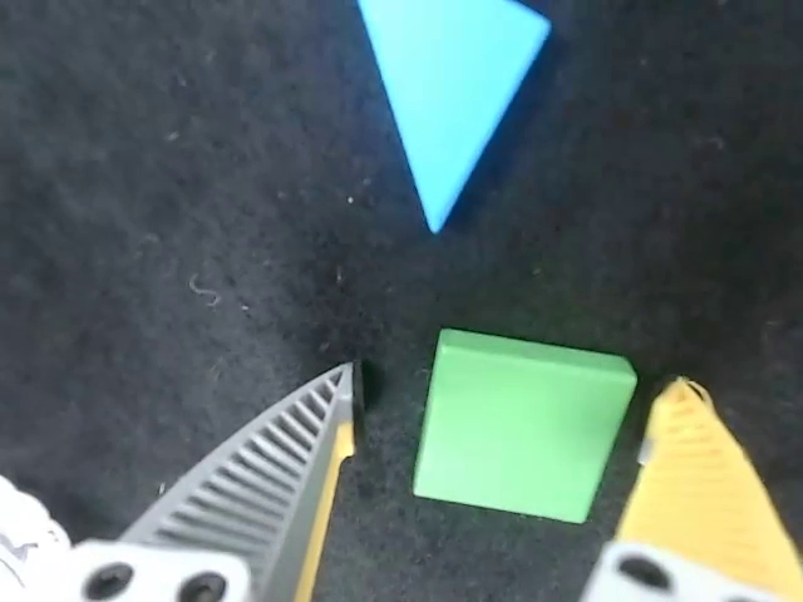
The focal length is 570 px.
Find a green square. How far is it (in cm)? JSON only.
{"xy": [521, 424], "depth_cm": 10.4}
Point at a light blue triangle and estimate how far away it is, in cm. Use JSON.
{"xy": [452, 75], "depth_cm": 8.2}
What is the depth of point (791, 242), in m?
0.097
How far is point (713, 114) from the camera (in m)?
0.090
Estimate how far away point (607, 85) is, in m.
0.089
